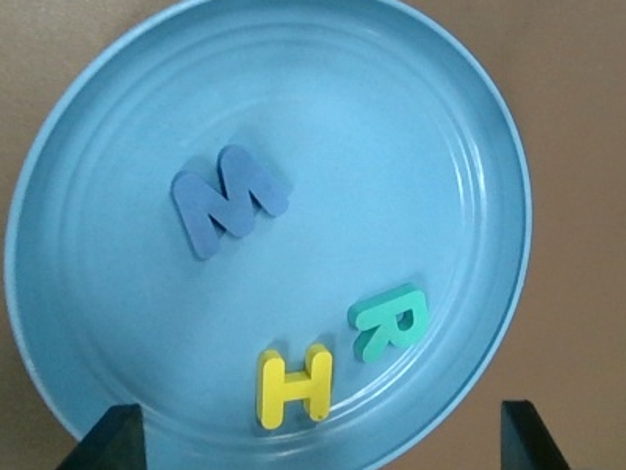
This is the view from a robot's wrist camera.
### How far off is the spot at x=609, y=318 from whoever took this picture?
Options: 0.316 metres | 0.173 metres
0.316 metres

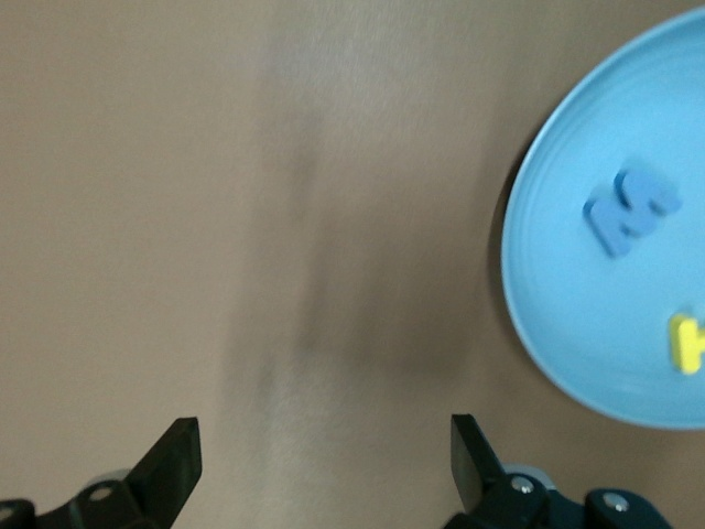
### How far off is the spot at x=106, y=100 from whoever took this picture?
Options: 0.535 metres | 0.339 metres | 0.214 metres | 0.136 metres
0.214 metres

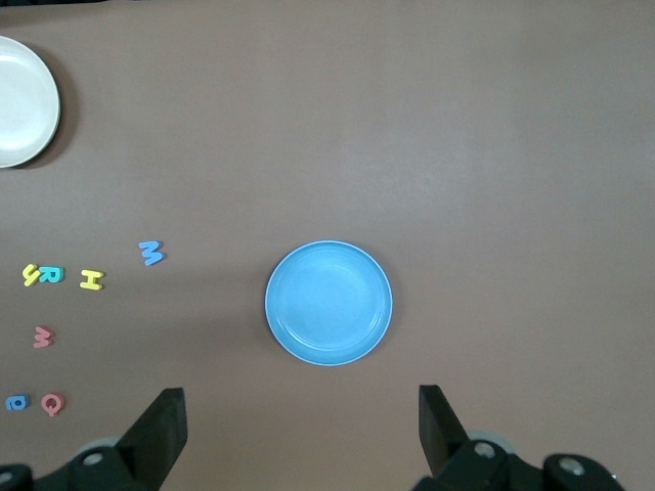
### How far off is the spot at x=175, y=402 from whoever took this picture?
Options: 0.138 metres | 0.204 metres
0.138 metres

